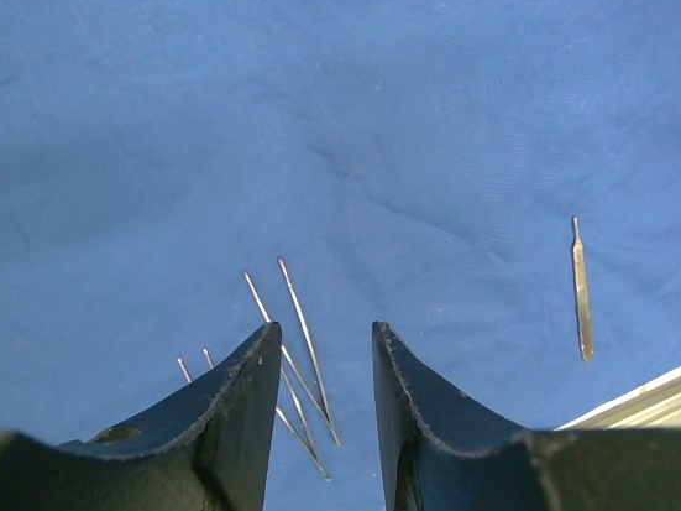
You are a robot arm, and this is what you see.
Which is at less depth: the spot at pixel <582, 52> or the spot at pixel <258, 467>?
The spot at pixel <258, 467>.
The spot at pixel <36, 212> — depth?
230 millimetres.
The spot at pixel <650, 449> — depth?
32 millimetres.
Depth of the spot at pixel <388, 145> from the viewer?
265 millimetres.
Find the real distance, not the image one, between the spot at pixel <36, 212> and the spot at pixel <388, 145>.
179 millimetres.
What's the camera depth reading for the spot at pixel <4, 194>?
224 millimetres.
How far away does the spot at pixel <115, 302> sit from the point where this was shot?
254 millimetres.
The spot at pixel <115, 302> is how far from the spot at pixel <4, 194>?
71 millimetres.
